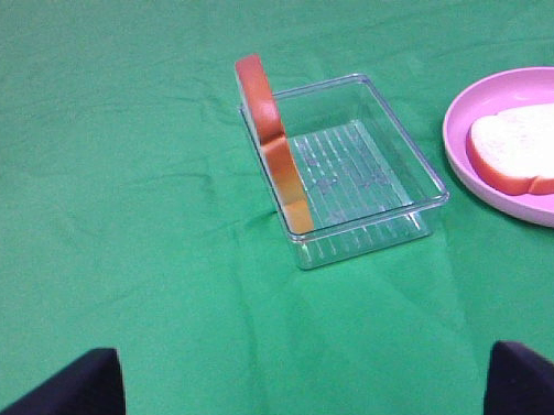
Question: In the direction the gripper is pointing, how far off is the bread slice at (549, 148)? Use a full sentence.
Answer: For the fingertips to be even with the bread slice at (549, 148), the arm must advance 38.6 centimeters.

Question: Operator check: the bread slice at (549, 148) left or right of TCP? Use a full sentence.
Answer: The bread slice at (549, 148) is positioned to the gripper's right.

